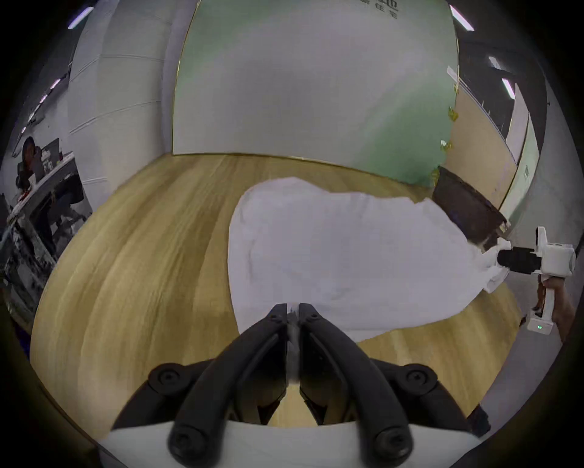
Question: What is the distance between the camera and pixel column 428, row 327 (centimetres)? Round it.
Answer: About 16 centimetres.

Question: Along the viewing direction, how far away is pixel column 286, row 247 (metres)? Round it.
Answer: About 0.22 metres.

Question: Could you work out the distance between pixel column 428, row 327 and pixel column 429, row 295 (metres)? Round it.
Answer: About 0.06 metres.

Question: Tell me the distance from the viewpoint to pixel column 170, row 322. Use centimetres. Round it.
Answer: About 13 centimetres.

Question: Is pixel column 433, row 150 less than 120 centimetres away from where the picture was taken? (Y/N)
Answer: Y.

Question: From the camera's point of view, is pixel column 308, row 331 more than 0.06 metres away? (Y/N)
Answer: Y.

